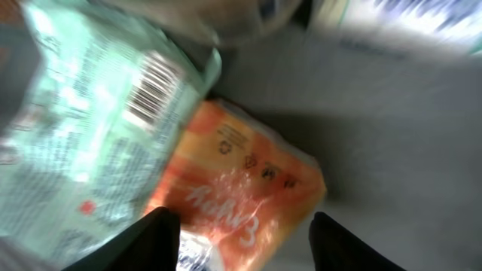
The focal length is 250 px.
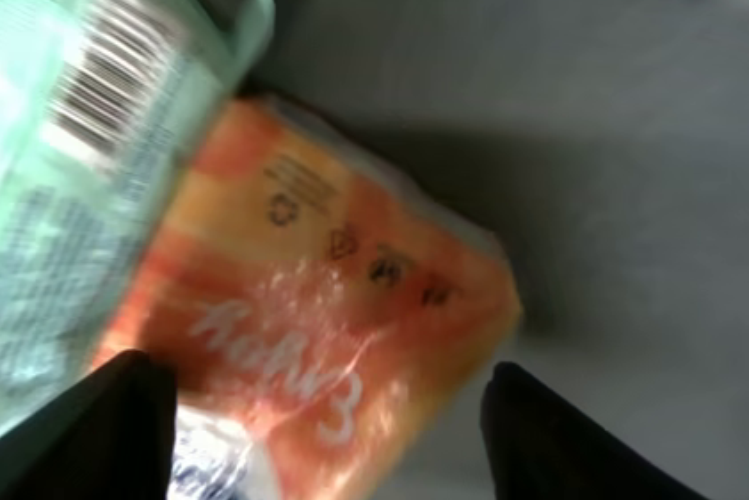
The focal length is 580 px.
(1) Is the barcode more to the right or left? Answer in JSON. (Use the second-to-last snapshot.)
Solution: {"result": "left"}
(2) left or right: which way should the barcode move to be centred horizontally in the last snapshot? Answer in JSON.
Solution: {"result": "right"}
